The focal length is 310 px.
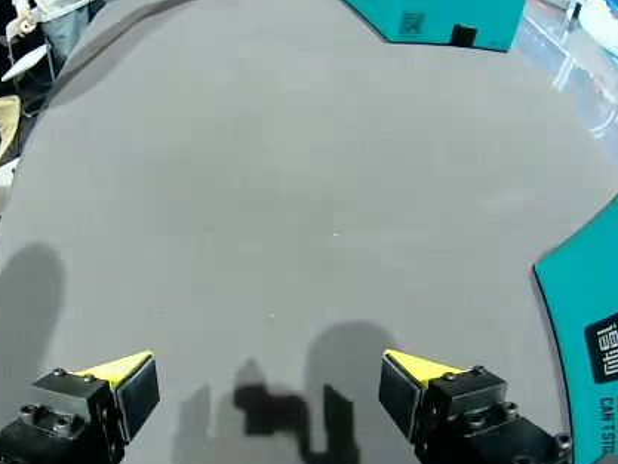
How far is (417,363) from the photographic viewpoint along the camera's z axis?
0.306ft

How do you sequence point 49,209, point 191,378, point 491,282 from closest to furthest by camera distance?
point 191,378 → point 491,282 → point 49,209

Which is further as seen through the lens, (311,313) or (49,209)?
(49,209)

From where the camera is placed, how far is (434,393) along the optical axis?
7.2 cm

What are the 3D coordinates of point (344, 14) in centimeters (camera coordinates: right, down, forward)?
(8.2, -41.6, 49.6)

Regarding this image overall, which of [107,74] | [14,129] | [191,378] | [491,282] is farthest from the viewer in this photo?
[14,129]

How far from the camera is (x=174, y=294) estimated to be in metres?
0.243

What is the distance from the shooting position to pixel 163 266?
0.835ft

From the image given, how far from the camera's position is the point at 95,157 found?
12.46 inches

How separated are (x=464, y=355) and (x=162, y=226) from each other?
0.294 meters

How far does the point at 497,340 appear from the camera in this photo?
230 millimetres

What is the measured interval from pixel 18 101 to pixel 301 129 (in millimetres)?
1636

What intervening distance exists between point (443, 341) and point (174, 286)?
0.231 m

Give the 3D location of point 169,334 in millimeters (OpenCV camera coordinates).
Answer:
(-111, 83, 226)

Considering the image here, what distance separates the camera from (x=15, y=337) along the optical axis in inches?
8.09

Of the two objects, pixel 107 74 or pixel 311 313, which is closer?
pixel 311 313

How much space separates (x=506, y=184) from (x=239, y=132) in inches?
12.22

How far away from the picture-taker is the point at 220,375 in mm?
214

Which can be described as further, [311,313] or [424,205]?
[424,205]

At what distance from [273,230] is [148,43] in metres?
0.473

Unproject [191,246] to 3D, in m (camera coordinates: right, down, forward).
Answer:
(-0.103, 0.013, 0.264)

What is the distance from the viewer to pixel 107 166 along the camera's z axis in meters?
0.309

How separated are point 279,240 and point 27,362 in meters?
0.286
